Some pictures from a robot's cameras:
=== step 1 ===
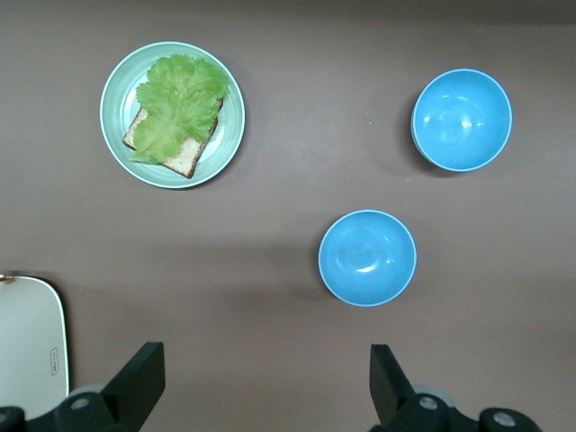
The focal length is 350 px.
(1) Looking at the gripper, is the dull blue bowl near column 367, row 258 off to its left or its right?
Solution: Right
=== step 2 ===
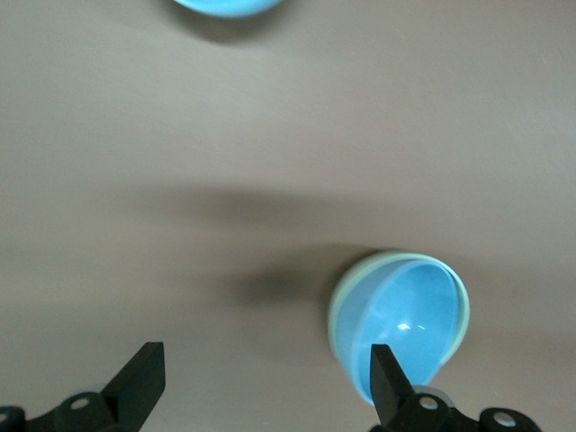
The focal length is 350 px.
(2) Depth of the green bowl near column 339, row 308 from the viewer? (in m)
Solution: Around 0.308 metres
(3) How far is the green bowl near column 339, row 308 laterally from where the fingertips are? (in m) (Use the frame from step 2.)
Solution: Right by 0.053 metres
